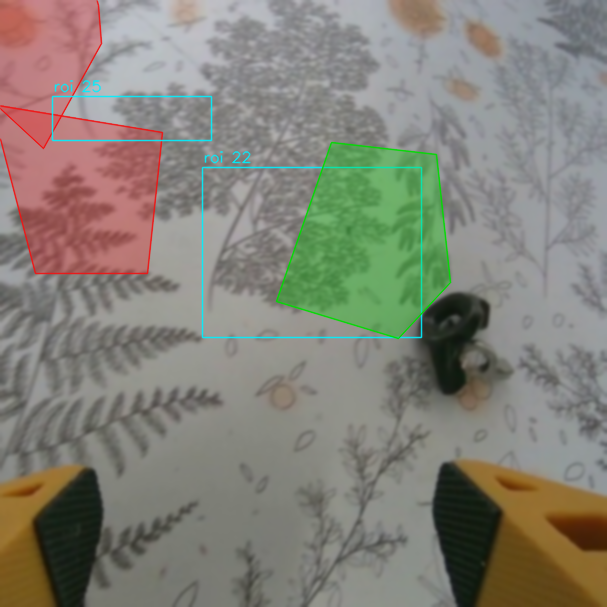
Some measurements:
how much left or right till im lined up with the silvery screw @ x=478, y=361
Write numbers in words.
Three inches right.

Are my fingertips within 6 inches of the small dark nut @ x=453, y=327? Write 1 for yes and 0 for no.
1

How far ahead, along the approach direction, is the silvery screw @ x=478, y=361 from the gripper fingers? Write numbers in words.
Three inches.

